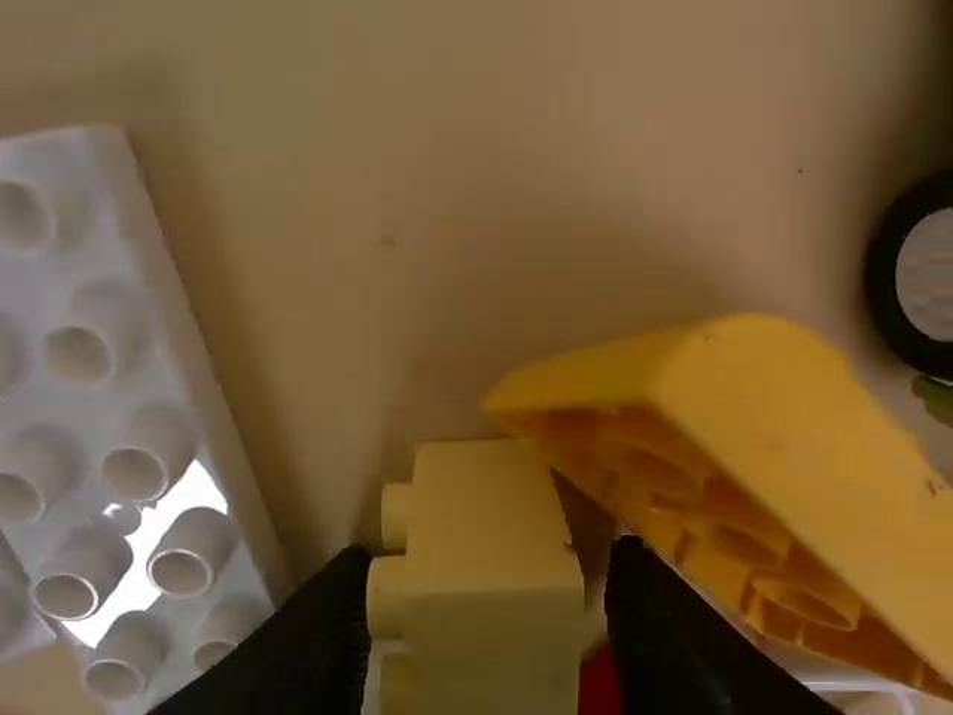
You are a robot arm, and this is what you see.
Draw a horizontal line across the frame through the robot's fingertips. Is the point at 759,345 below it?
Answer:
no
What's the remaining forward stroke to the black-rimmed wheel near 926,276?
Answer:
0.7 centimeters
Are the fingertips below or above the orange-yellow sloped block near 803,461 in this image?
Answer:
below
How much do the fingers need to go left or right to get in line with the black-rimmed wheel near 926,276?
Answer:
right by 6.0 centimeters
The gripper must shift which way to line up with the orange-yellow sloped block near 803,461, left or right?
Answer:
right
